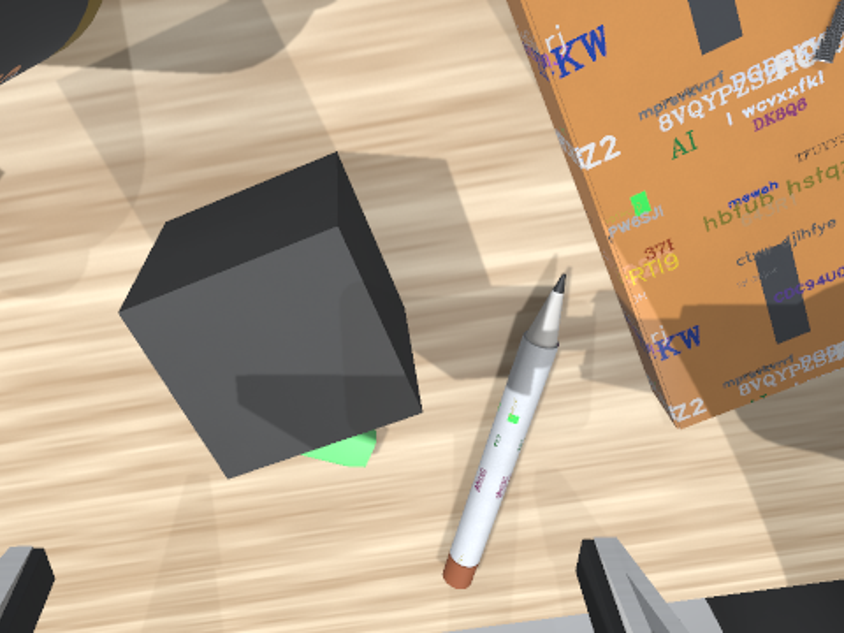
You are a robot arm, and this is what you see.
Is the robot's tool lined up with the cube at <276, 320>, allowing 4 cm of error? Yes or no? yes
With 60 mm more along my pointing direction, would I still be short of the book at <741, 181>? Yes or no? yes
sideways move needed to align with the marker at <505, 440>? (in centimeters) right by 6.2 cm
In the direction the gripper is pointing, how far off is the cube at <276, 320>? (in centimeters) 6.3 cm
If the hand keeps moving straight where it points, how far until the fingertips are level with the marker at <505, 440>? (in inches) 4.3 in
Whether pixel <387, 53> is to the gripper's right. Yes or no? yes
